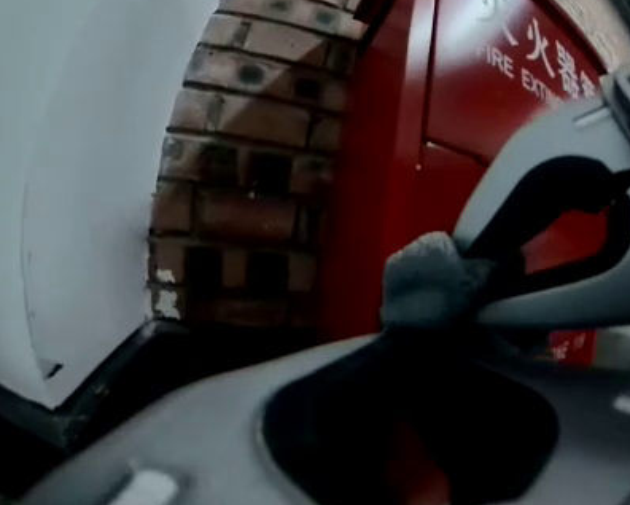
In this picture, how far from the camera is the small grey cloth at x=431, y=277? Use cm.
8.6 cm
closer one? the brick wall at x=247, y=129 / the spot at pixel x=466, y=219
the spot at pixel x=466, y=219
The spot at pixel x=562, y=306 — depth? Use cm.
5.8 cm
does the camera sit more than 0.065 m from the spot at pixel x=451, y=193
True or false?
true
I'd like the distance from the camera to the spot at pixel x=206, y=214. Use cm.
28.7 cm
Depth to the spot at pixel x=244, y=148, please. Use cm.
28.0 cm
